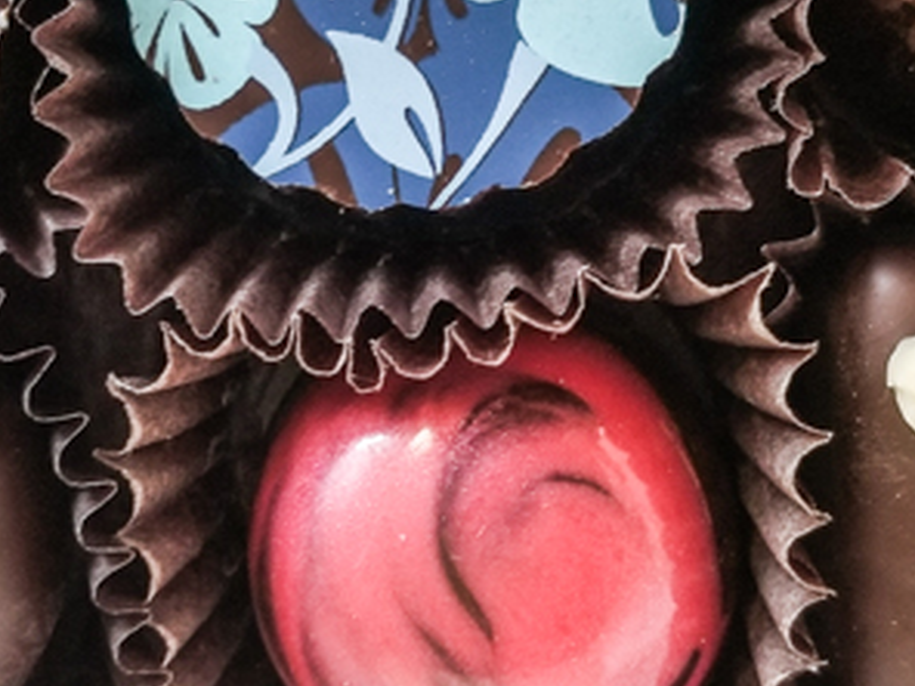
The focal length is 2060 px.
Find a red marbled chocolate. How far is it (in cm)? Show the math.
Location: (493, 570)
Edge pixels: (251, 551), (721, 594)
Apparent size = sqrt((721 - 251)^2 + (594 - 551)^2) = 472 px
Actual size ≈ 2.3 cm
Depth = focal length * actual size / apparent size = 2060 * 2.3 / 472 = 10.0 cm
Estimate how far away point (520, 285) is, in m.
0.100
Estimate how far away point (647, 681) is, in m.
0.100
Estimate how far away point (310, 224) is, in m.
0.107
